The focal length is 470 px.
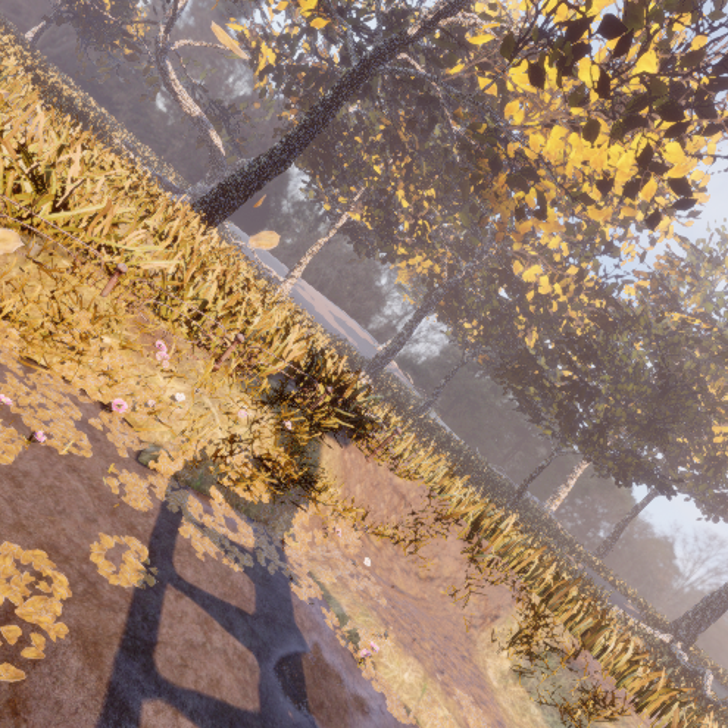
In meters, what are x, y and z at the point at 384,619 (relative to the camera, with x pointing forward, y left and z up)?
(7.00, -0.32, -4.00)

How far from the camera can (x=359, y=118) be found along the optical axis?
39.0m

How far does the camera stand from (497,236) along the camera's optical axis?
28070 millimetres

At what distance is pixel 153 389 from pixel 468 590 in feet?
26.1

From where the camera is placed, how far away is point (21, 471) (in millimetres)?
4221

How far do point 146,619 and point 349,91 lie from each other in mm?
20324

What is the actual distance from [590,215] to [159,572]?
2495cm

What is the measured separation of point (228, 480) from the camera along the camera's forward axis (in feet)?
22.9

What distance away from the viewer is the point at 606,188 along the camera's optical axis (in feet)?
61.3

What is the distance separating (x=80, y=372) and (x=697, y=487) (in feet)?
156

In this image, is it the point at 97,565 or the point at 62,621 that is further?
the point at 97,565

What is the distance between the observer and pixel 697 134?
17.2 m

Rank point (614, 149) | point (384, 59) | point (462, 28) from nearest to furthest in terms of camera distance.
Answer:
point (614, 149) → point (384, 59) → point (462, 28)

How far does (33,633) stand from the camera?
3.04m

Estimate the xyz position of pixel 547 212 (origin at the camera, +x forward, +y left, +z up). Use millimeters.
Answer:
(23948, -9125, 7394)

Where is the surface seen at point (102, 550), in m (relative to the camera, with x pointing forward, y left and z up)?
(4.13, 2.35, -1.69)

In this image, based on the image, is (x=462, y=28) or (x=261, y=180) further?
(x=462, y=28)

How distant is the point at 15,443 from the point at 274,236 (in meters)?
4.31

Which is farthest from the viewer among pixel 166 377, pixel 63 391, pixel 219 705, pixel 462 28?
pixel 462 28

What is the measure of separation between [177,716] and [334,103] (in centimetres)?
2064

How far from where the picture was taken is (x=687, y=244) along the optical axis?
180 feet

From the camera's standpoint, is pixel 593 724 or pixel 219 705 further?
pixel 593 724

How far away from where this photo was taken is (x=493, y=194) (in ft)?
83.1
